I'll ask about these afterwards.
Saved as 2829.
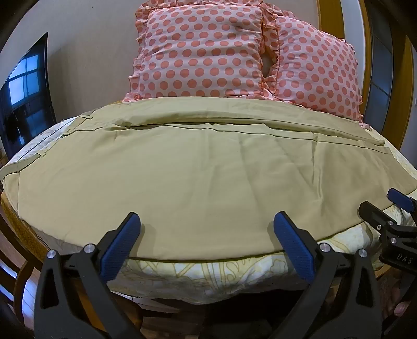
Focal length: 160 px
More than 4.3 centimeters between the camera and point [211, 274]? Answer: Yes
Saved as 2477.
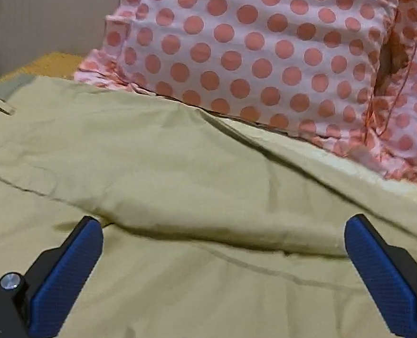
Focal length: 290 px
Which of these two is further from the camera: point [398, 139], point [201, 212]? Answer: Point [398, 139] lies farther out.
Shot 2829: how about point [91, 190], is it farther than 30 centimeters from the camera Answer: No
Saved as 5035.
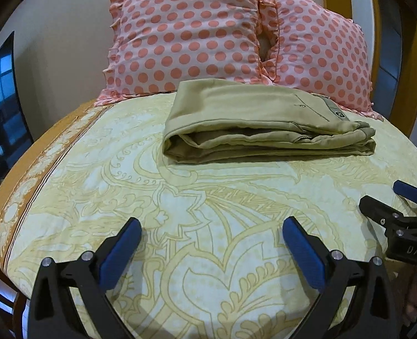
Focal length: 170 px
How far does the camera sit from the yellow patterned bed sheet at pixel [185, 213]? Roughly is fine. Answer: 12 centimeters, roughly.
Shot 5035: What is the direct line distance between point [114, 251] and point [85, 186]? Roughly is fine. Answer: Just about 11 centimeters.
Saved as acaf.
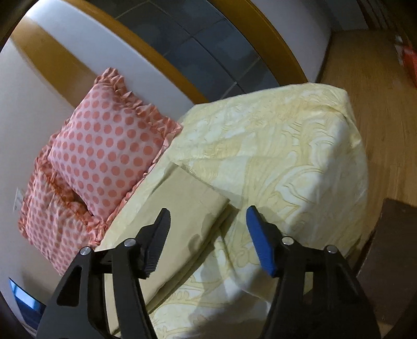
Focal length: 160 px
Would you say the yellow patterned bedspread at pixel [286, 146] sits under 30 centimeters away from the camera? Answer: Yes
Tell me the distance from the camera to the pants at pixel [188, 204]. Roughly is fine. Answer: Around 17 centimeters.
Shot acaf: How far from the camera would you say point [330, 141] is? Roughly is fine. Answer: 10 centimeters from the camera.
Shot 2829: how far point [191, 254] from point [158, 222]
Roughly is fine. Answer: roughly 4 centimeters
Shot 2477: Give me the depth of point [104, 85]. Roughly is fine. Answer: It's about 42 centimeters away.
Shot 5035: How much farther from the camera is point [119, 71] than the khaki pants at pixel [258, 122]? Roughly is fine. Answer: Around 21 centimeters deeper.
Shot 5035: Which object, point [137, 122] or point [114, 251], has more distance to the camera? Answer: Point [137, 122].
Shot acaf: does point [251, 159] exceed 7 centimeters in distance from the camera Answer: Yes
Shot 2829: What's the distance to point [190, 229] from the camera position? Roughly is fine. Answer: About 11 centimeters from the camera.
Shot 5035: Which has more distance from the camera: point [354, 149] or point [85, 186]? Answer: Point [354, 149] is more distant.
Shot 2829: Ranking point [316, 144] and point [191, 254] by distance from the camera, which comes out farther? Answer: I'd go with point [316, 144].
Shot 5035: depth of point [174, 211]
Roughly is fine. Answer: 12 centimeters from the camera.
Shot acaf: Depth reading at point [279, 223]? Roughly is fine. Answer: Roughly 10 centimeters from the viewpoint.
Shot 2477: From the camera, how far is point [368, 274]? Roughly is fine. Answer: 9 centimeters.
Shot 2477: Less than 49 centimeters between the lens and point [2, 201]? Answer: Yes
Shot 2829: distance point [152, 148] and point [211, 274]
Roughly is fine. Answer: That's roughly 17 centimeters.
